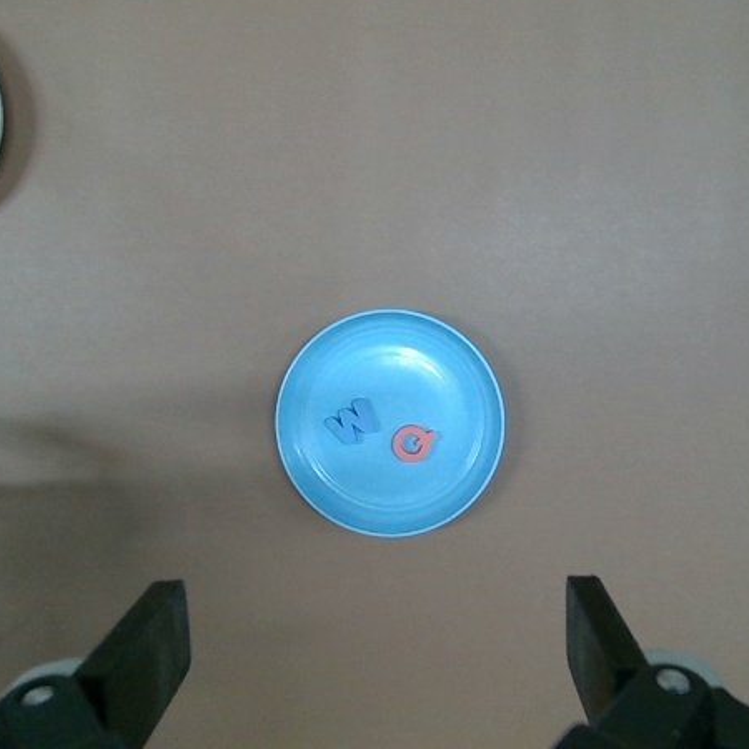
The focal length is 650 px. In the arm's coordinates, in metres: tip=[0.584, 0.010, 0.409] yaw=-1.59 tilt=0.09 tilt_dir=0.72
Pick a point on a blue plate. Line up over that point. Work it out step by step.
Blue plate: at (390, 400)
Spot straight below the gripper: (434, 397)
Error right in the picture: about -0.039 m
Error up in the picture: about -0.002 m
Picture right, in the arm's axes = (cos(yaw), sin(yaw)) = (cos(-1.59), sin(-1.59)) = (-0.019, -1.000)
Picture up, in the arm's axes = (-sin(yaw), cos(yaw)) = (1.000, -0.019)
Move = error right * picture right + error up * picture up = -0.039 * (-0.019, -1.000) + (-0.002) * (1.000, -0.019) = (-0.001, 0.039) m
Goal = tip + move = (0.584, 0.010) + (-0.001, 0.039) = (0.583, 0.049) m
Length of the move = sqrt((-0.001)^2 + 0.039^2) = 0.039 m
Already lined up (within 0.02 m)? 0.039 >= 0.02, so no
